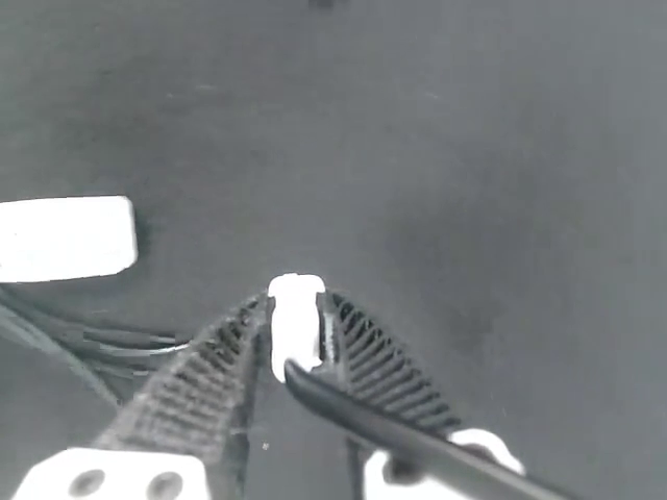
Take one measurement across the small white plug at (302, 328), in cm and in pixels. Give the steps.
Physical span ≈ 1.2 cm
Opposite edges: (271, 328), (320, 328)
Apparent span = 320 - 271 = 49 px
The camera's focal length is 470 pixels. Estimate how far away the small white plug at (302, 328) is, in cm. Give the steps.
Depth = focal length × physical span / apparent span = 470 × 1.2 / 49 = 11.5 cm
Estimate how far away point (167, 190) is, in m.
0.207
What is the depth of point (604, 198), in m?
0.248
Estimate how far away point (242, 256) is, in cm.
21.4
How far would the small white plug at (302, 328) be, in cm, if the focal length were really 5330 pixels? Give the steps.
Depth = focal length × physical span / apparent span = 5330 × 1.2 / 49 = 130.5 cm
